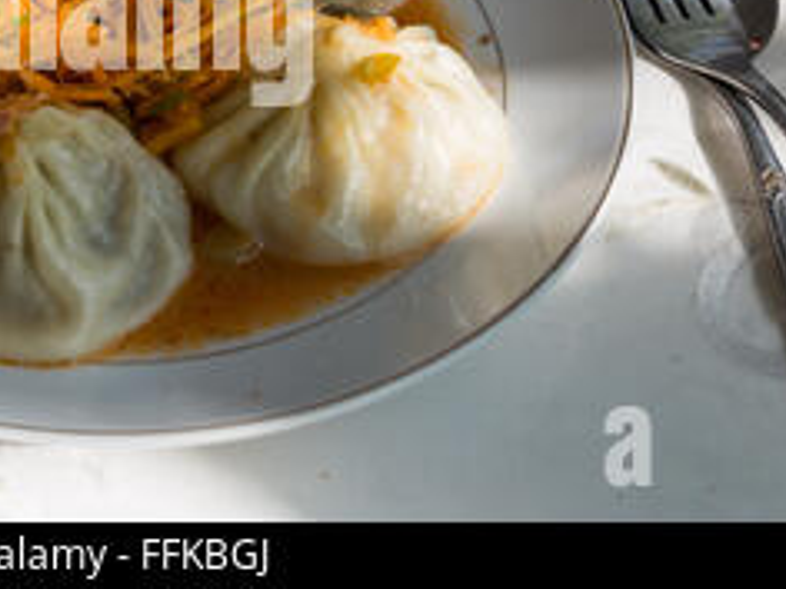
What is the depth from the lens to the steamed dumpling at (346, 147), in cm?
48.3
